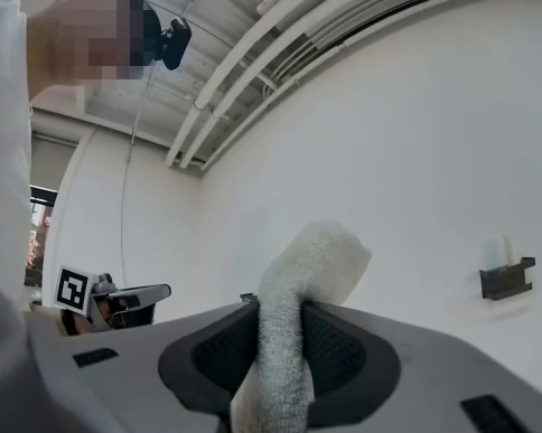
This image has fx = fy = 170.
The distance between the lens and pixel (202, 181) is 7.7 feet.
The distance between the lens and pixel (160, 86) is 4.5 feet.
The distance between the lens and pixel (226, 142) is 5.8 feet.
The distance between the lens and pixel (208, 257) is 5.5 feet.
